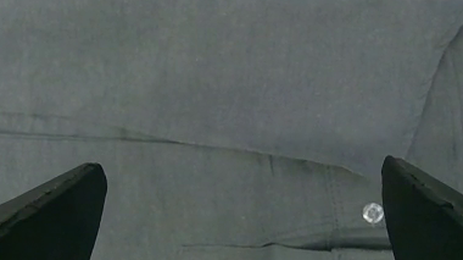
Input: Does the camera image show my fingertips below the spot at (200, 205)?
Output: no
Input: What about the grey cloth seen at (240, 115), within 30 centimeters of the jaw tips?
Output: yes
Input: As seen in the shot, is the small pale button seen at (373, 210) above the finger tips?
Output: no
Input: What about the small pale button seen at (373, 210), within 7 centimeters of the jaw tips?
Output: no
